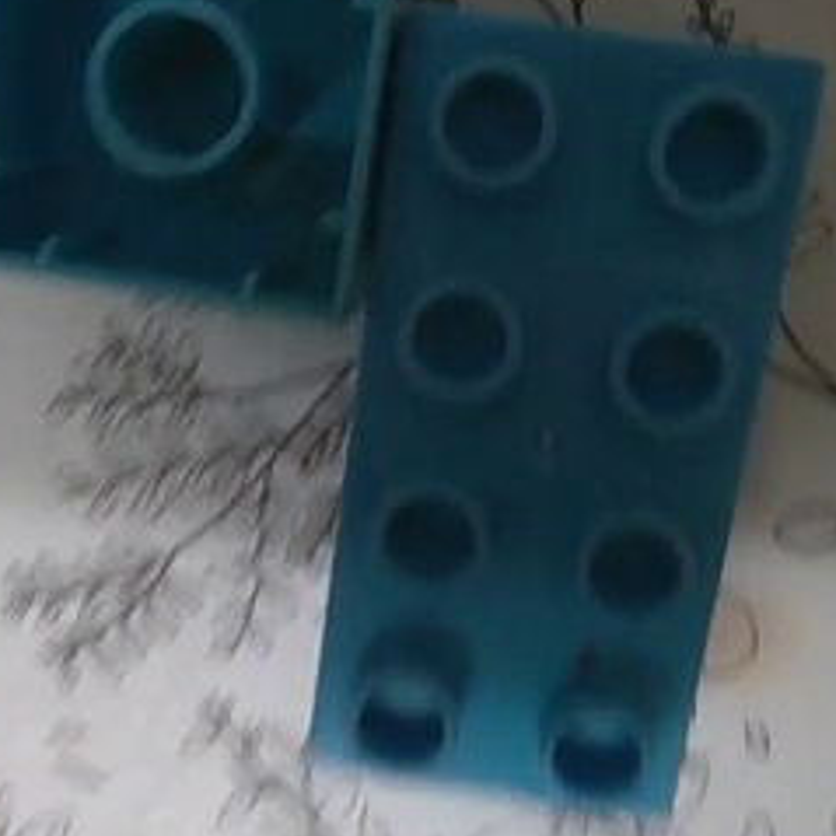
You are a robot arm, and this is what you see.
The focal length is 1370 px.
Input: Before the grasp: does the blue lego seen at (589, 190) fit within a 5.7 centimeters grip aperture? Return JSON.
Output: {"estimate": true}
Input: The length of the blue lego seen at (589, 190) is what in centimetres? Return JSON.
Output: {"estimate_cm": 6}
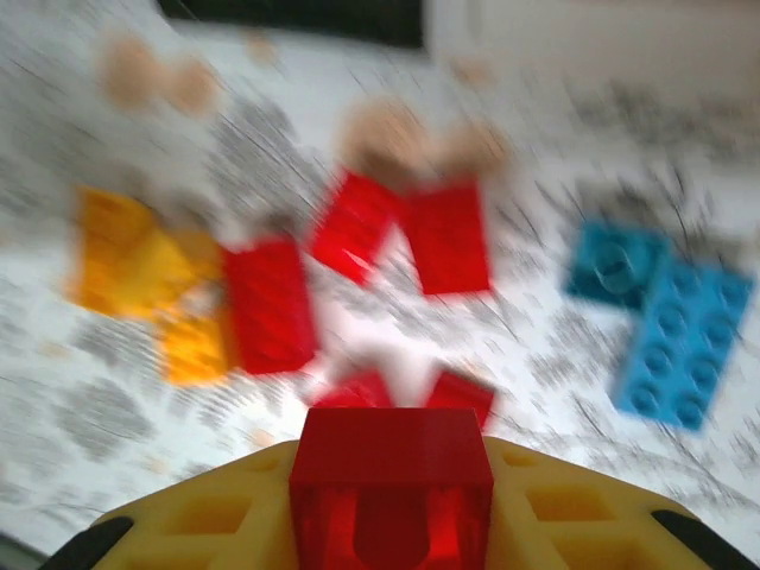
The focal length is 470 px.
Input: The length of the blue brick seen at (669, 379) is what in centimetres? Return JSON.
Output: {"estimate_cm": 6}
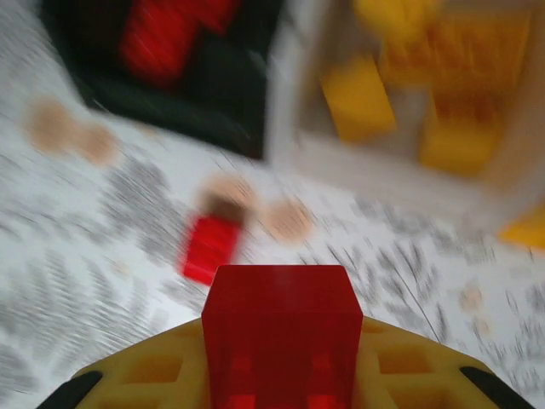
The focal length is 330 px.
Input: The length of the smooth orange-yellow brick seen at (354, 93) is what in centimetres? Return JSON.
Output: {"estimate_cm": 5}
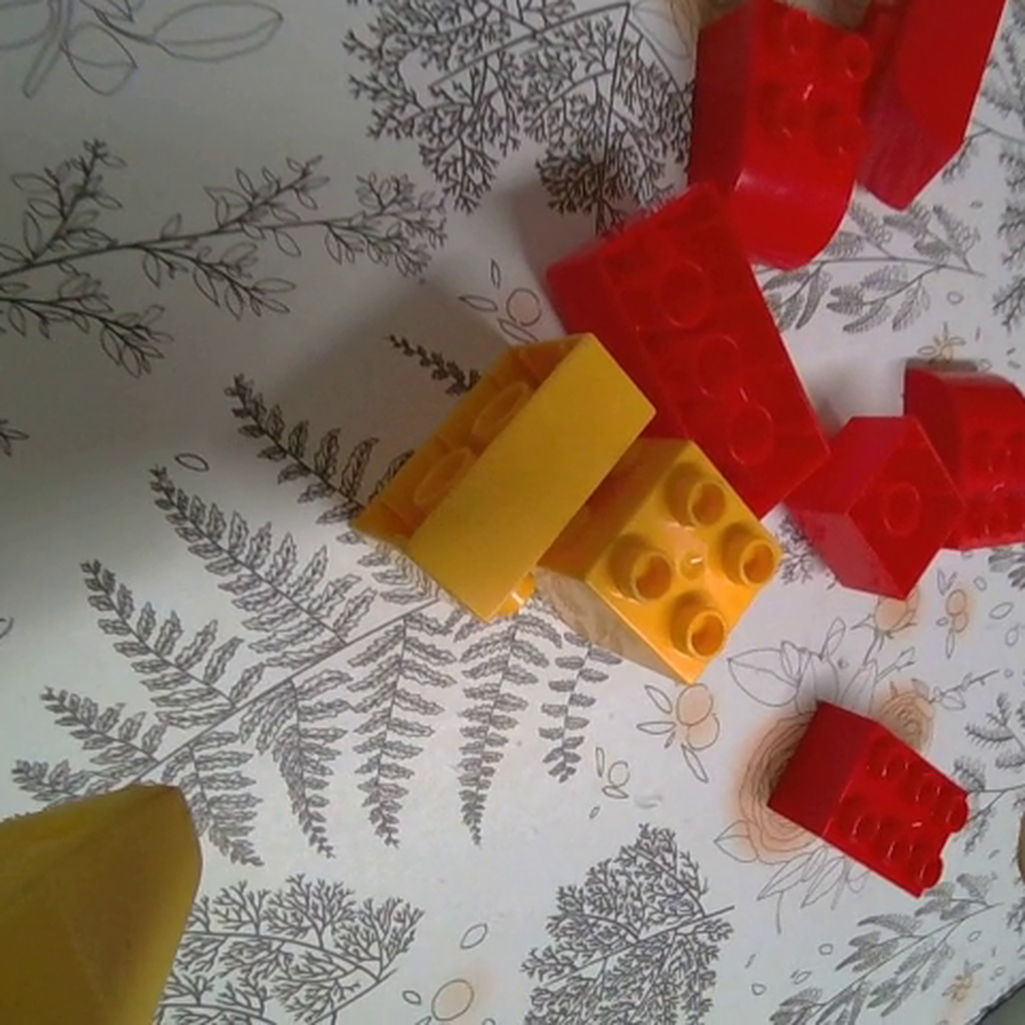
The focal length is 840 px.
Input: The length of the red lego seen at (857, 789) is what in centimetres? Return JSON.
Output: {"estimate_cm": 5}
